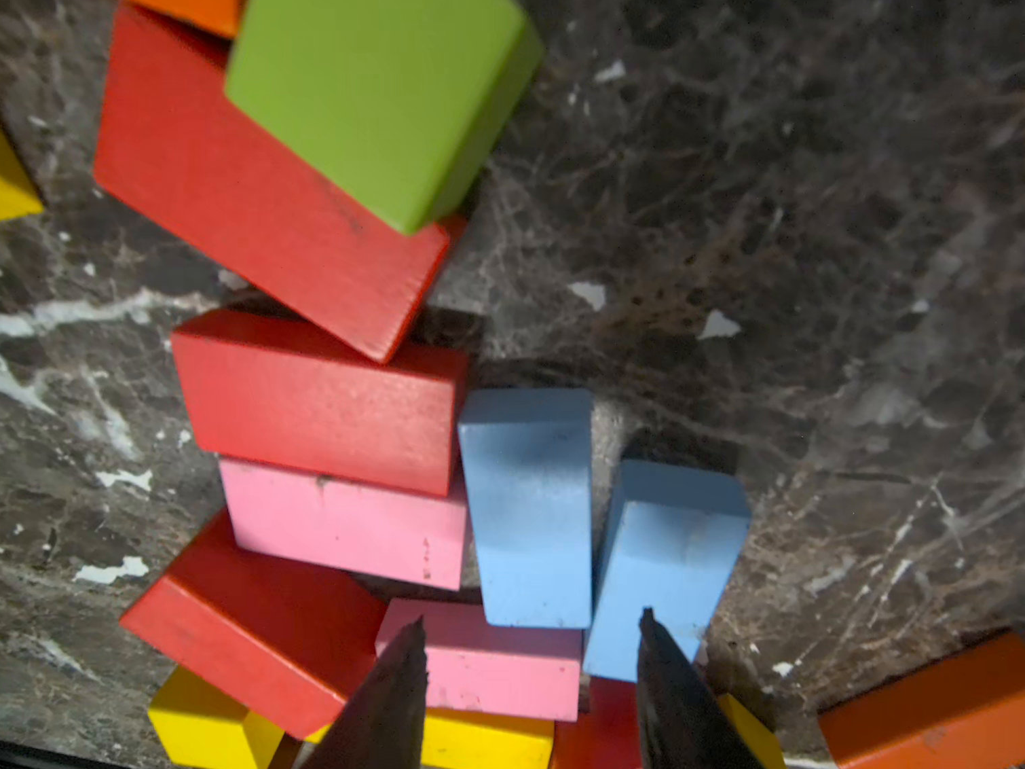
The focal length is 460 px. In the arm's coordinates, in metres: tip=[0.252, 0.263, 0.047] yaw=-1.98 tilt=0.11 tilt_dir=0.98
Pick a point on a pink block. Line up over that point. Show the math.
Pink block: at (315, 518)
Where the gripper would land: (536, 566)
Offset right in the image: about -0.055 m
Offset up in the image: about 0.009 m
Image right, in the arm's axes = (cos(yaw), sin(yaw)) = (cos(-1.98), sin(-1.98)) = (-0.398, -0.917)
Image up, in the arm's axes = (-sin(yaw), cos(yaw)) = (0.917, -0.398)
Move = offset right * image right + offset up * image up = -0.055 * (-0.398, -0.917) + 0.009 * (0.917, -0.398) = (0.030, 0.047) m
Target = tip + move = (0.252, 0.263) + (0.030, 0.047) = (0.282, 0.310) m
Distance to move = sqrt(0.030^2 + 0.047^2) = 0.056 m
Already lined up (within 0.02 m)? 0.056 >= 0.02, so no
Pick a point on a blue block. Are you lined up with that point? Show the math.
Blue block: at (524, 431)
Where the gripper would land: (536, 566)
Offset right in the image: about -0.003 m
Offset up in the image: about 0.037 m
Image right, in the arm's axes = (cos(yaw), sin(yaw)) = (cos(-1.98), sin(-1.98)) = (-0.398, -0.917)
Image up, in the arm's axes = (-sin(yaw), cos(yaw)) = (0.917, -0.398)
Move = offset right * image right + offset up * image up = -0.003 * (-0.398, -0.917) + 0.037 * (0.917, -0.398) = (0.035, -0.012) m
Target = tip + move = (0.252, 0.263) + (0.035, -0.012) = (0.287, 0.251) m
Distance to move = sqrt(0.035^2 + (-0.012)^2) = 0.037 m
Lined up (within 0.02 m)? 0.037 >= 0.02, so no
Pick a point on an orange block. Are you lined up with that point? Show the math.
Orange block: at (976, 714)
Where the gripper would land: (536, 566)
Offset right in the image: about 0.120 m
Offset up in the image: about -0.040 m
Image right, in the arm's axes = (cos(yaw), sin(yaw)) = (cos(-1.98), sin(-1.98)) = (-0.398, -0.917)
Image up, in the arm's axes = (-sin(yaw), cos(yaw)) = (0.917, -0.398)
Move = offset right * image right + offset up * image up = 0.120 * (-0.398, -0.917) + (-0.040) * (0.917, -0.398) = (-0.084, -0.094) m
Target = tip + move = (0.252, 0.263) + (-0.084, -0.094) = (0.168, 0.169) m
Distance to move = sqrt((-0.084)^2 + (-0.094)^2) = 0.126 m
Lined up (within 0.02 m)? 0.126 >= 0.02, so no
